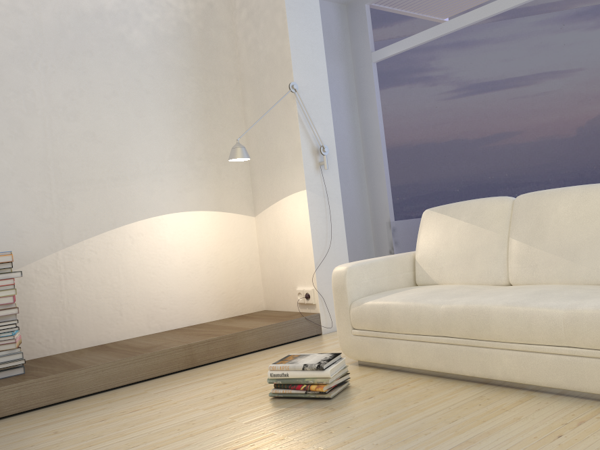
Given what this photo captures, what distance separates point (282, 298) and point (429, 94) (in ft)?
22.4

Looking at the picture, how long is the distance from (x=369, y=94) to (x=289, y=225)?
3.30 m

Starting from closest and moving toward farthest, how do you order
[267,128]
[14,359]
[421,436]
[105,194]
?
[421,436] < [14,359] < [105,194] < [267,128]

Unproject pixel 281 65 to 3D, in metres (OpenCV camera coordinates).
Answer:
(-0.14, -1.23, 4.58)

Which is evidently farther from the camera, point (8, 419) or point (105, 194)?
point (105, 194)

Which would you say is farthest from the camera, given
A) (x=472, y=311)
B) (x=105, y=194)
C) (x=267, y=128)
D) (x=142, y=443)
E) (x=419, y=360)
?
(x=267, y=128)

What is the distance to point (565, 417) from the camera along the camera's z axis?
2202 mm

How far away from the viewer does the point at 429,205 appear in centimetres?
1052

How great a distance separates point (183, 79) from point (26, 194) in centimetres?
150

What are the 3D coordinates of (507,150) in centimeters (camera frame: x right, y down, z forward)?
(357, -129, 1025)

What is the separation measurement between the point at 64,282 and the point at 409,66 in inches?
318

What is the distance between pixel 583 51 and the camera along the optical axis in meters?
9.98

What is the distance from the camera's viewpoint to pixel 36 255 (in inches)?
155

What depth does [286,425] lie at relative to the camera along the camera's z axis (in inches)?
97.9

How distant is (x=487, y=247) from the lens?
10.8 ft

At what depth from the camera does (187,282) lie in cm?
459

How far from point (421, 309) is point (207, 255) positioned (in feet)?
7.26

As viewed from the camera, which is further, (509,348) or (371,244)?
(371,244)

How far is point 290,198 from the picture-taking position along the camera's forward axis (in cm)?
463

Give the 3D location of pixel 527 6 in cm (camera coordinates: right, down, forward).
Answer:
(406, -390, 1055)

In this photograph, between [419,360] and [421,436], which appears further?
[419,360]

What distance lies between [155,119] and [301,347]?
2.02m

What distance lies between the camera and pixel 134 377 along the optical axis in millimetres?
3553
